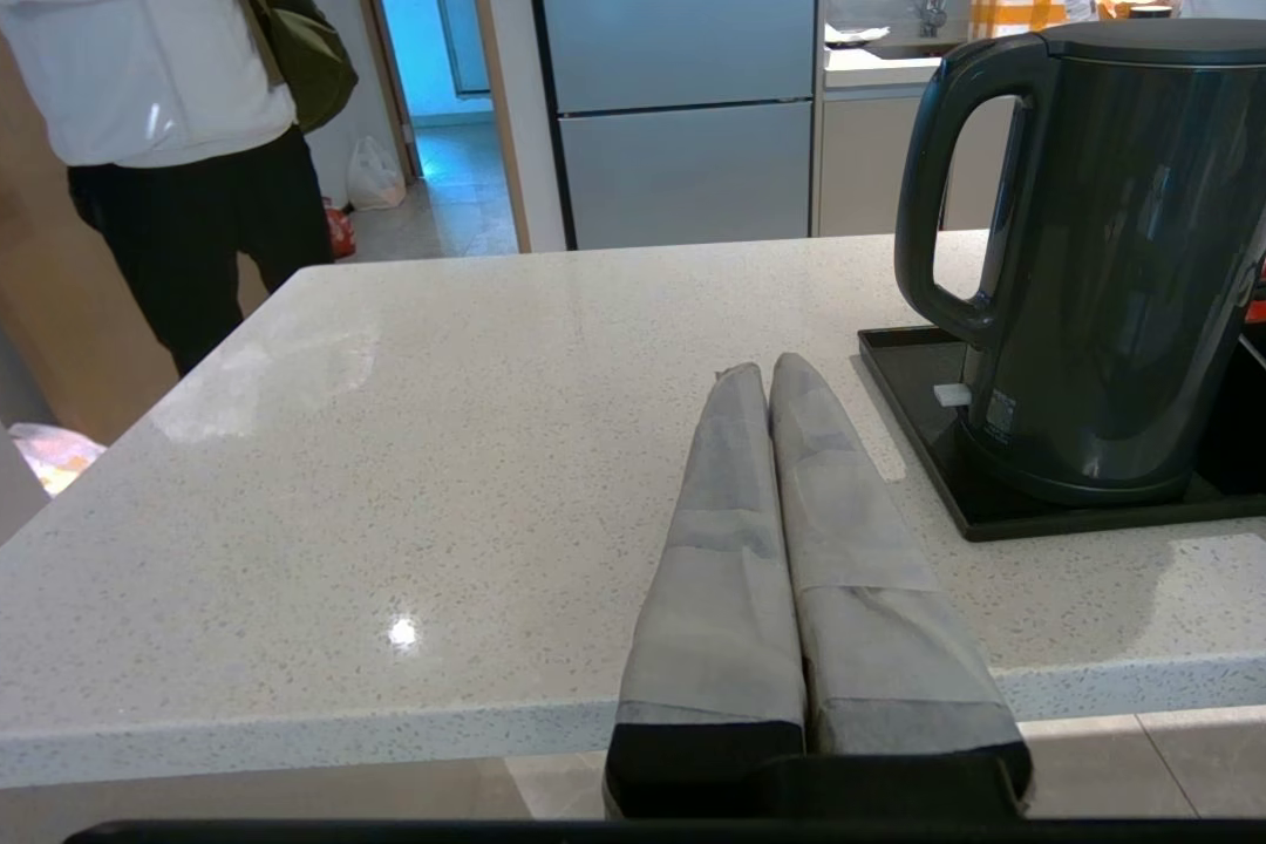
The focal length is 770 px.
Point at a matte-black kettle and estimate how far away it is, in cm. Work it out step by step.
Pixel: (1117, 247)
Edge pixels: (902, 179), (1254, 283)
Size in the image = sqrt((1254 - 902)^2 + (283 - 179)^2) = 367 px
Actual size: about 18.1 cm
Distance from the camera = focal length * actual size / size in the image = 770 * 18.1 / 367 = 38.0 cm
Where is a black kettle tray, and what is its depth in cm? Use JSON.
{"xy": [918, 400], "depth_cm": 56.1}
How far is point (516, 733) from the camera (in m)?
0.365
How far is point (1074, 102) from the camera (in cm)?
35.9
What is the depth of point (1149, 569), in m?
0.416
